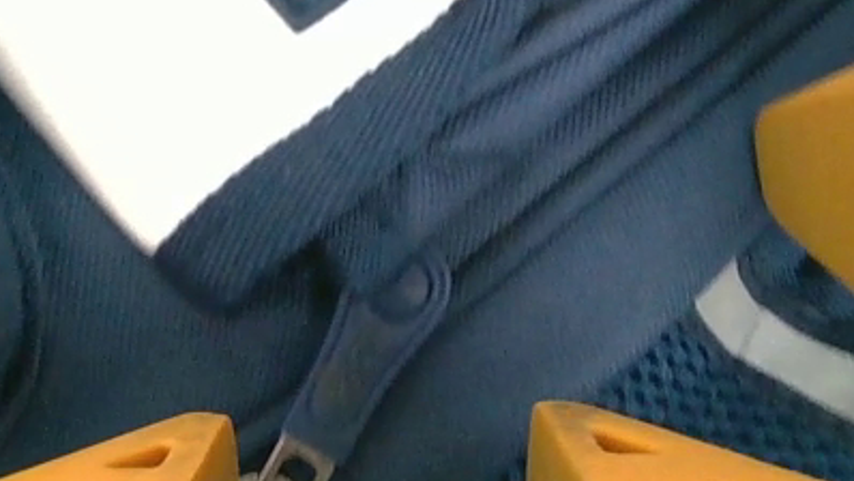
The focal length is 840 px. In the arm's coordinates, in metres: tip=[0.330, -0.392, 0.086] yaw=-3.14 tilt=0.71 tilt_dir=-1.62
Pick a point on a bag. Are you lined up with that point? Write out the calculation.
Bag: at (518, 220)
Spot straight below the gripper: (371, 434)
Gap right in the picture: about 0.019 m
Gap up in the picture: about 0.028 m
Picture right, in the arm's axes = (cos(yaw), sin(yaw)) = (cos(-3.14), sin(-3.14)) = (-1.000, -0.002)
Picture up, in the arm's axes = (-sin(yaw), cos(yaw)) = (0.002, -1.000)
Move = gap right * picture right + gap up * picture up = 0.019 * (-1.000, -0.002) + 0.028 * (0.002, -1.000) = (-0.019, -0.028) m
Target = tip + move = (0.330, -0.392) + (-0.019, -0.028) = (0.311, -0.420) m
Distance to move = sqrt((-0.019)^2 + (-0.028)^2) = 0.034 m
Lined up (within 0.02 m)? 0.034 >= 0.02, so no
